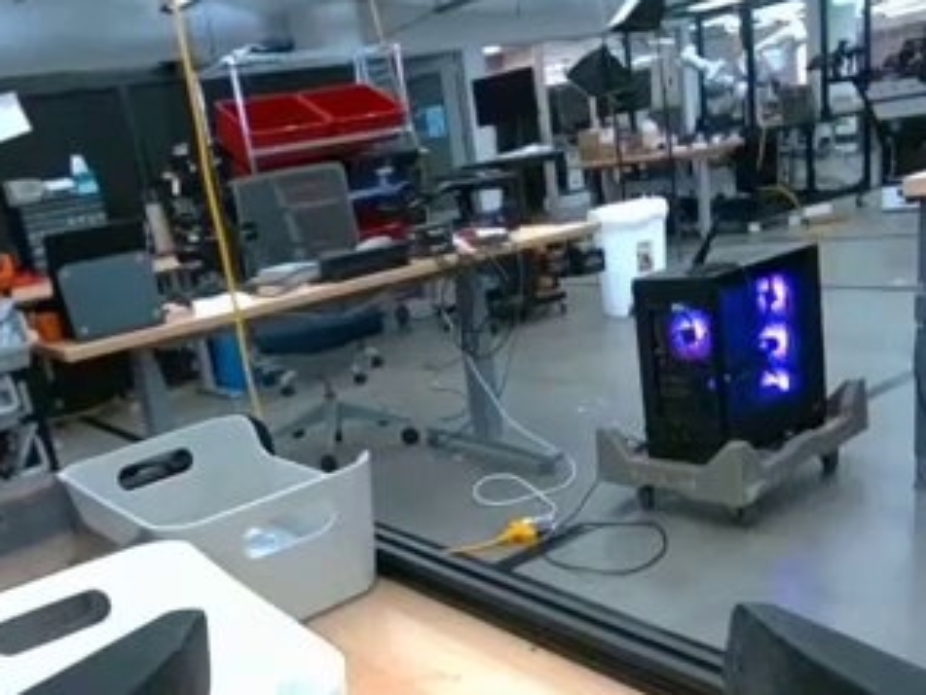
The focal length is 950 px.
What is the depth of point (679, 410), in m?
2.56
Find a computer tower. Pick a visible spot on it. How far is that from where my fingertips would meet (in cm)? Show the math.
Where the fingertips would meet: at (465, 639), depth ≈ 10.9 cm
Computer tower: at (728, 316), depth ≈ 246.1 cm
Forward = object depth - fingertip depth = 246.1 - 10.9 = 235.2 cm
Right of the fingertips ≈ 91.9 cm
Down from the fingertips ≈ -44.2 cm
Distance = √(forward² + right² + down²) = √(235.2² + 91.9² + (-44.2)²) = 256.4 cm
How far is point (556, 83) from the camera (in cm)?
443.3
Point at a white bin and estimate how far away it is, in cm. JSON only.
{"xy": [273, 518], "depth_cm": 51.9}
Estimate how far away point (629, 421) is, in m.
3.18
